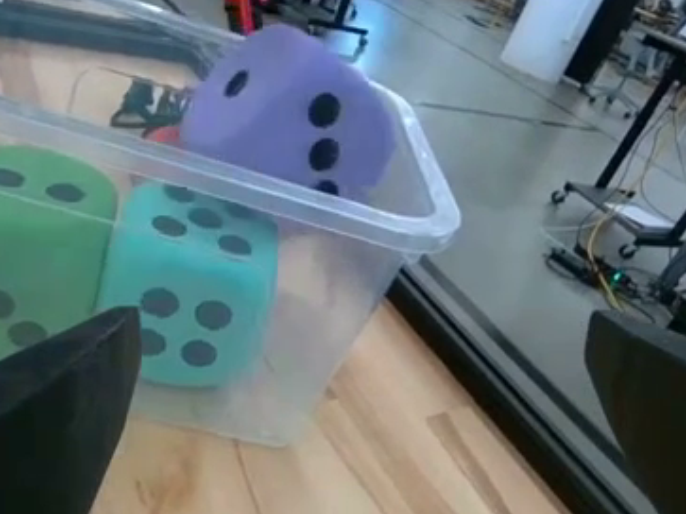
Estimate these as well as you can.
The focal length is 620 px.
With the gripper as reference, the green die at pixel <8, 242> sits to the left.
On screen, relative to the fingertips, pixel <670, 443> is lower.
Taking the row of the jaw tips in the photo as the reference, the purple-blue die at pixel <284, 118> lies above it.
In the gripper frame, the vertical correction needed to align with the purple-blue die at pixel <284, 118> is 0.005 m up.
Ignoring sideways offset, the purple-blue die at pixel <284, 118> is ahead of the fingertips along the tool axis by 0.179 m.
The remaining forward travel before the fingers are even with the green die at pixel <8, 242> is 0.124 m.
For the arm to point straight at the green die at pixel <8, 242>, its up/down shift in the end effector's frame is 0.033 m down.
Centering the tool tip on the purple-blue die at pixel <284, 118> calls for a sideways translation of 0.022 m left.
